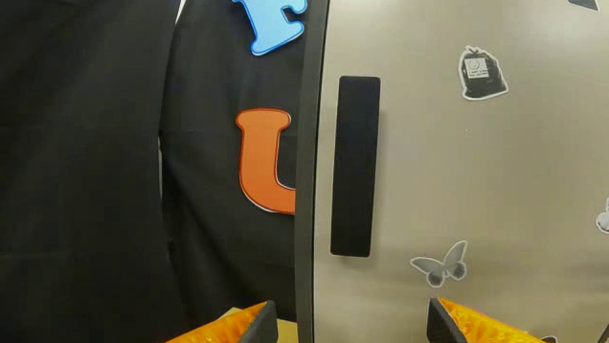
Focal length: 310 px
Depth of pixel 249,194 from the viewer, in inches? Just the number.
32.7
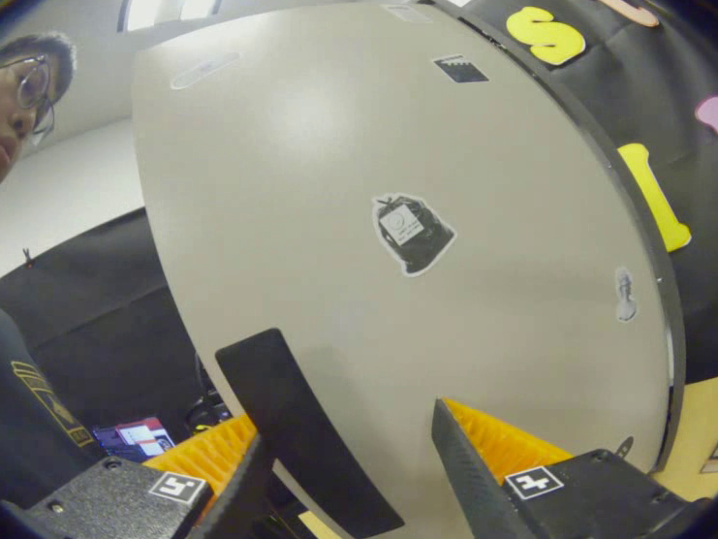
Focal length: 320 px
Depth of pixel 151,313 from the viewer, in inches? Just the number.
46.5
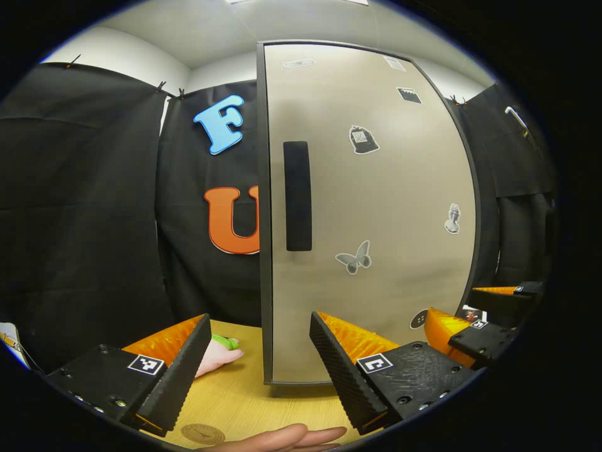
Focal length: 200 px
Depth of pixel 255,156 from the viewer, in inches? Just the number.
29.2
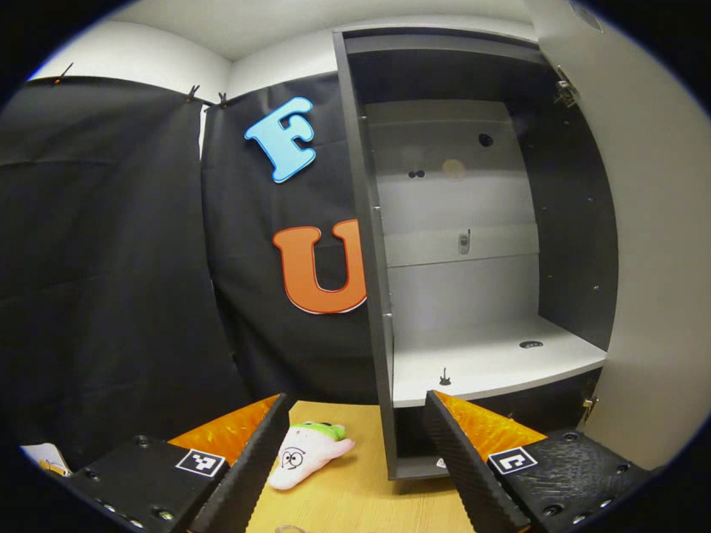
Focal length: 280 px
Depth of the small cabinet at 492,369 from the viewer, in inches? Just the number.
12.7
